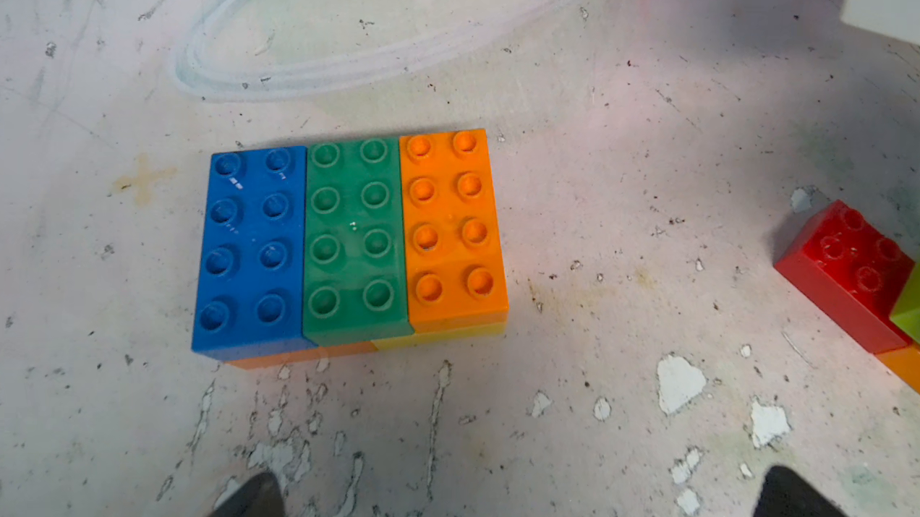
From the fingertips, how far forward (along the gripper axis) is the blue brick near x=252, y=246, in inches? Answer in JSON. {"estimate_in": 2.8}
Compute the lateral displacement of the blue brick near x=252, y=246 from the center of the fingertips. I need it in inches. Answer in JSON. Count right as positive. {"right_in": -3.4}
